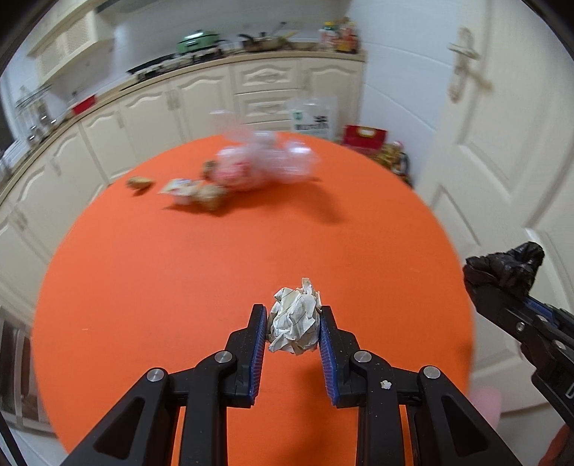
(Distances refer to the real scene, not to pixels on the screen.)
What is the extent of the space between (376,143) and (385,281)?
1.145 m

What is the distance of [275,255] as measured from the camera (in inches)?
8.62

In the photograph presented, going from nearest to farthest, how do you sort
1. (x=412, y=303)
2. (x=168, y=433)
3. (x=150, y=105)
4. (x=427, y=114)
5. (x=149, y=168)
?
1. (x=168, y=433)
2. (x=412, y=303)
3. (x=149, y=168)
4. (x=427, y=114)
5. (x=150, y=105)

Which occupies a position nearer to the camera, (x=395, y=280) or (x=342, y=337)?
(x=342, y=337)

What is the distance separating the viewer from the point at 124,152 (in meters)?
1.346

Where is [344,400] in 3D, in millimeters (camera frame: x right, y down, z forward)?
(19, 56, 62)

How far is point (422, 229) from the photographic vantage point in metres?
0.234

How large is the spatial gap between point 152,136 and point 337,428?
1744mm

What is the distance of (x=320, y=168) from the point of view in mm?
317

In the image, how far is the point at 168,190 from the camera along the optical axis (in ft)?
0.898

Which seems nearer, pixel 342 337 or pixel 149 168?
pixel 342 337

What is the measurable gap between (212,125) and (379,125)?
3.378 feet

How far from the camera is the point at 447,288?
7.13 inches

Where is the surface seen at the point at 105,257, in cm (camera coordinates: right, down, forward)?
(-22.7, 2.5, 22.6)

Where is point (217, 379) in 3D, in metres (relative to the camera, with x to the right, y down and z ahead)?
(-0.023, 0.047, 0.062)

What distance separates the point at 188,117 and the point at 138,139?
1.356ft

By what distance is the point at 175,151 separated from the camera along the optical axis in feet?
1.272

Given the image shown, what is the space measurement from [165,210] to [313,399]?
268 millimetres

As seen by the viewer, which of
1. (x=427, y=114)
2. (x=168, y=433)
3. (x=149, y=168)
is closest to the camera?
(x=168, y=433)

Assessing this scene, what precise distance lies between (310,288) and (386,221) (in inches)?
6.31

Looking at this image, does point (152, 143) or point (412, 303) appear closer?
point (412, 303)

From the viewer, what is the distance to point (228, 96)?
1.233 m

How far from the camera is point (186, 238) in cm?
23.9
